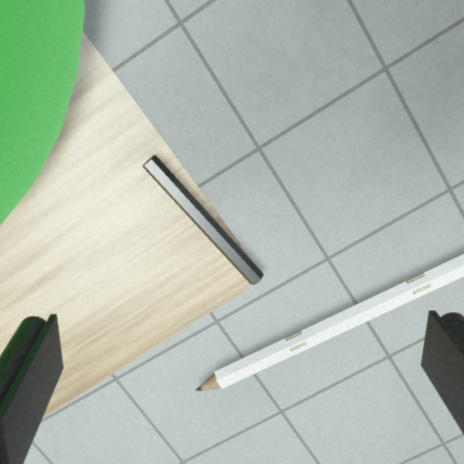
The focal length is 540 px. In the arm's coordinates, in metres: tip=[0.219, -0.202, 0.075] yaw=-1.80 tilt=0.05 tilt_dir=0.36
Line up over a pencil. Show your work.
Pencil: at (362, 312)
Going straight down, the gripper lands at: (234, 214)
Offset right in the image ≈ 0.051 m
Offset up in the image ≈ -0.038 m
Image right, in the arm's axes = (cos(yaw), sin(yaw)) = (cos(-1.80), sin(-1.80)) = (-0.227, -0.974)
Image up, in the arm's axes = (-sin(yaw), cos(yaw)) = (0.974, -0.227)
Move = offset right * image right + offset up * image up = 0.051 * (-0.227, -0.974) + (-0.038) * (0.974, -0.227) = (-0.049, -0.041) m
Goal = tip + move = (0.219, -0.202) + (-0.049, -0.041) = (0.170, -0.243) m
Length of the move = sqrt((-0.049)^2 + (-0.041)^2) = 0.064 m
Lined up already (within 0.02 m)? 0.064 >= 0.02, so no
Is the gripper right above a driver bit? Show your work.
Driver bit: at (203, 219)
Going straight down, the gripper lands at: (234, 214)
Offset right in the image ≈ -0.012 m
Offset up in the image ≈ 0.000 m
Image right, in the arm's axes = (cos(yaw), sin(yaw)) = (cos(-1.80), sin(-1.80)) = (-0.227, -0.974)
Image up, in the arm's axes = (-sin(yaw), cos(yaw)) = (0.974, -0.227)
Move = offset right * image right + offset up * image up = -0.012 * (-0.227, -0.974) + 0.000 * (0.974, -0.227) = (0.003, 0.012) m
Goal = tip + move = (0.219, -0.202) + (0.003, 0.012) = (0.222, -0.190) m
Length of the move = sqrt(0.003^2 + 0.012^2) = 0.012 m
Lined up (within 0.02 m)? 0.012 < 0.02, so yes
